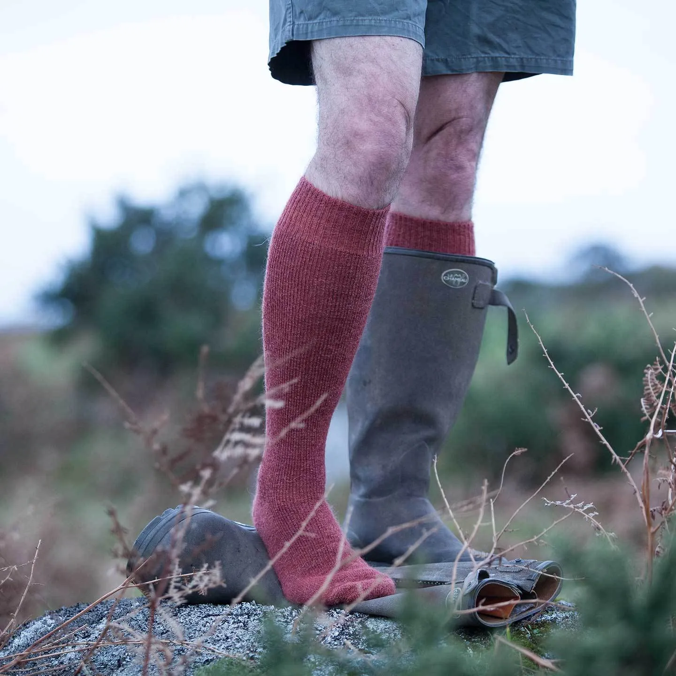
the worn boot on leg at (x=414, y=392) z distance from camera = 1.380 m.
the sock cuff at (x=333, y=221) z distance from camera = 1.173 m.
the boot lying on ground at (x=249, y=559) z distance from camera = 1.254 m.
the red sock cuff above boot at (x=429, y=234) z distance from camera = 1.389 m.
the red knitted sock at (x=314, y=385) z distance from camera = 1.200 m.
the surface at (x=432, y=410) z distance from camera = 1.384 m.
